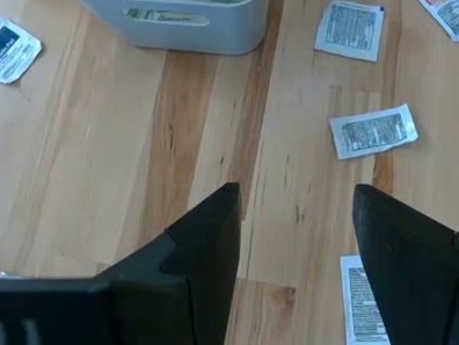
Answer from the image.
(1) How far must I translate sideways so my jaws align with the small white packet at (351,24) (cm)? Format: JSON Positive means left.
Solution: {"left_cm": -5.8}
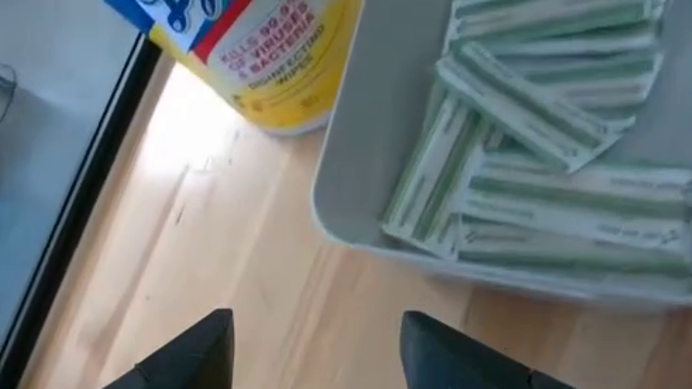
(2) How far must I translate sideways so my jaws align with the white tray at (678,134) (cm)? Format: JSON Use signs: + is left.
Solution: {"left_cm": -15.2}
